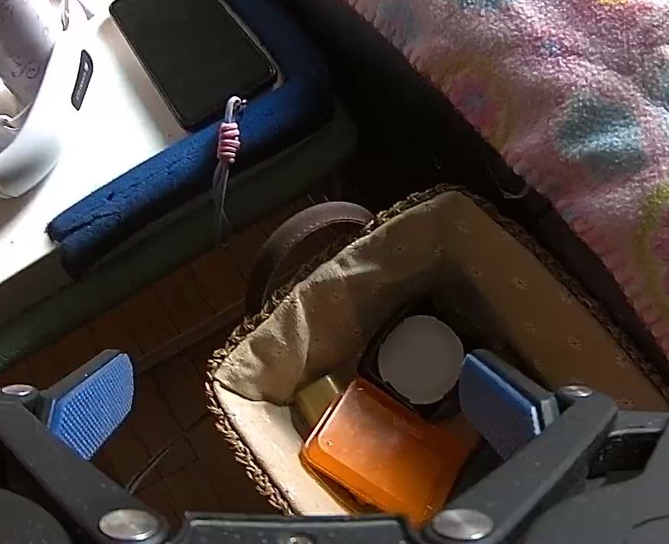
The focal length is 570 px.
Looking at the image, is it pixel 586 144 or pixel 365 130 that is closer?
pixel 586 144

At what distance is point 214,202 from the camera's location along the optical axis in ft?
1.162

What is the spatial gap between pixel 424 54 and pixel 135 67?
210mm

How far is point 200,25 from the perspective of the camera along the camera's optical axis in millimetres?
374

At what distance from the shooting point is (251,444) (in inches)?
10.38

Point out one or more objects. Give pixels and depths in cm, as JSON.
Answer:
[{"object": "phone", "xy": [195, 43], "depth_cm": 36.8}, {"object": "orange flat case", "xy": [382, 451], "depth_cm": 31.1}, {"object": "woven basket", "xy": [557, 279], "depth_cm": 28.0}]

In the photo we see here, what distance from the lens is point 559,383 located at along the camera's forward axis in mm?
320

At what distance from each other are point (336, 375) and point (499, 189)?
0.491 feet

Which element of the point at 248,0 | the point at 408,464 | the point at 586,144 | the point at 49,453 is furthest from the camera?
the point at 248,0

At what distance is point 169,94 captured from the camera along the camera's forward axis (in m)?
0.354

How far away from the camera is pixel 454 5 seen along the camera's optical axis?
284mm

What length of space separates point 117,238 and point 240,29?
169 millimetres

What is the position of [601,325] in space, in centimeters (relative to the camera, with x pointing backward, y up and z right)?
(-26.9, -2.9, 13.7)

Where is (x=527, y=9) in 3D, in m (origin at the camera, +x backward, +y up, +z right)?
(-0.270, 0.139, 0.107)

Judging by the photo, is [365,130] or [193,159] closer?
[193,159]

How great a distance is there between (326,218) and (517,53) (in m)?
0.133

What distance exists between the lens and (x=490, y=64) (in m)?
0.278

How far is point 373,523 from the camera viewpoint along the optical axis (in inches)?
2.53
